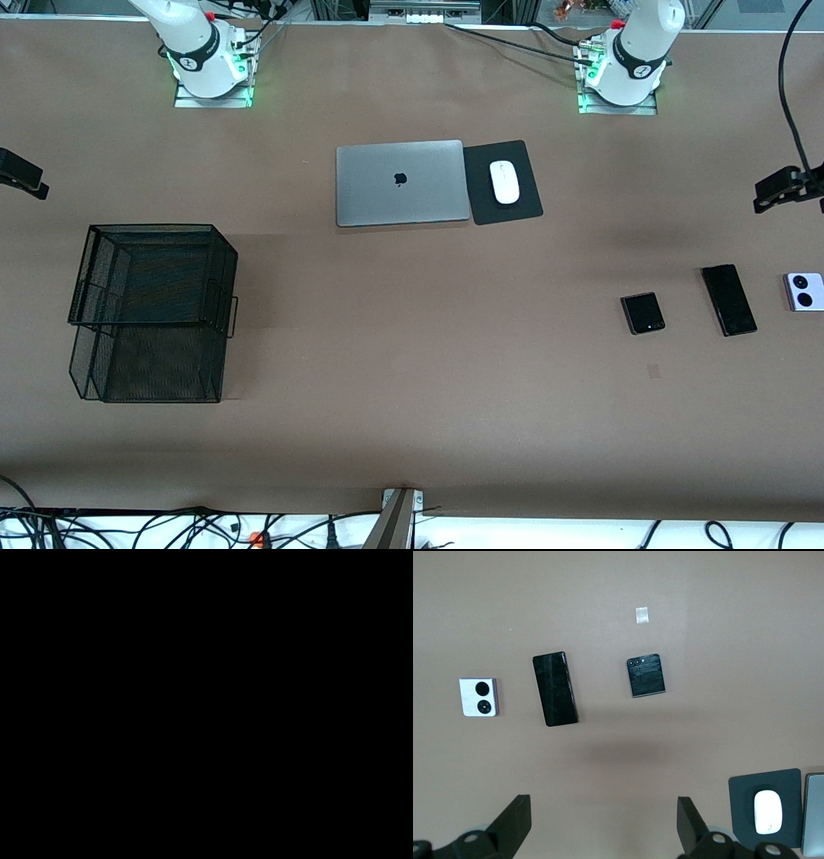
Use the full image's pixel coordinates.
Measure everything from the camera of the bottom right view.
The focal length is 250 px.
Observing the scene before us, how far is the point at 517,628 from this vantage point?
523 millimetres

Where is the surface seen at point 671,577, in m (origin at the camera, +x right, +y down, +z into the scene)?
(0.100, -0.259, 0.491)

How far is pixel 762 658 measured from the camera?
20.25 inches

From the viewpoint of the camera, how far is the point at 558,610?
51.3 centimetres

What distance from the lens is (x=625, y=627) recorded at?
1.687 feet

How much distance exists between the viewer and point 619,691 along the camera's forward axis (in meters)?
0.54

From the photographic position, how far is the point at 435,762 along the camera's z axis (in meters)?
0.59

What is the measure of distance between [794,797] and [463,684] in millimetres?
786

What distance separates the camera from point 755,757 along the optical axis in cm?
55.6

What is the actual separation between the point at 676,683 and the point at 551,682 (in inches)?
10.52

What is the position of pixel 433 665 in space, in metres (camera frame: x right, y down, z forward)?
(-0.414, -0.093, 0.545)

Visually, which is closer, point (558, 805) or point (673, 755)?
point (673, 755)

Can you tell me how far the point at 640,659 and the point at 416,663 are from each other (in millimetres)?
494

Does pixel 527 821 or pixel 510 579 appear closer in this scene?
pixel 527 821

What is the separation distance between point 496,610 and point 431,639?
0.16 meters

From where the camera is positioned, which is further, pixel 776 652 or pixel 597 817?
pixel 597 817

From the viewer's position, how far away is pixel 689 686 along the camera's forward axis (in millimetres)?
532
